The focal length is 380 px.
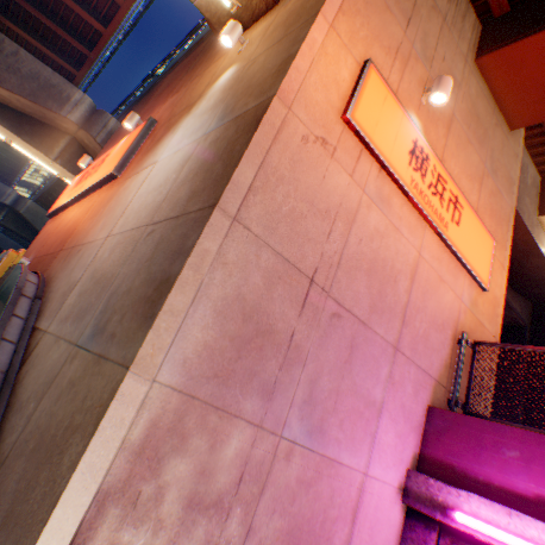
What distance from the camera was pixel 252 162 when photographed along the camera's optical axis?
3669 mm

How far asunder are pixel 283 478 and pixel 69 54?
17.2 m

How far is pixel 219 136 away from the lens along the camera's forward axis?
4504 millimetres

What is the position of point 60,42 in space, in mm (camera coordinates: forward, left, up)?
(14071, 8406, 9113)

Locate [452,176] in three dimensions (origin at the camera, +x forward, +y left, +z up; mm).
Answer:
(6592, -3154, 1702)

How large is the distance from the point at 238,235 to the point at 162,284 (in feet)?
2.69

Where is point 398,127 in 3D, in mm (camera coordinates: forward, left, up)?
(5293, -1791, 2081)

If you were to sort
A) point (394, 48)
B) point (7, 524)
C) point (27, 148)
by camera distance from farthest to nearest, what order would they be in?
point (27, 148) > point (394, 48) > point (7, 524)

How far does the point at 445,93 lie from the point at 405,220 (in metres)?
2.13

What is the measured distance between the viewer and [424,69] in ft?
20.0

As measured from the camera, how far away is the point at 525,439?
470cm

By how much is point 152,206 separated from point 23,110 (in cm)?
1511

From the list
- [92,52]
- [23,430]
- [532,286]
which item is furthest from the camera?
[92,52]

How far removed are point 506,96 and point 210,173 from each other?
748cm

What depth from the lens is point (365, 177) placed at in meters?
4.90

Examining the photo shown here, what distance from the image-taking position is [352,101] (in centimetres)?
462

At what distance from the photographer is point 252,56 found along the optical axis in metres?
5.58

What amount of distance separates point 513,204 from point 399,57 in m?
4.87

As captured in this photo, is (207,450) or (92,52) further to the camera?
(92,52)

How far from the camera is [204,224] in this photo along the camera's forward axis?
3363 millimetres

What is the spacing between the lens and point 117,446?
2816 millimetres

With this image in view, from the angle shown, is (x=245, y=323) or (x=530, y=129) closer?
(x=245, y=323)

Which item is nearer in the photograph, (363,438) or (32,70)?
(363,438)
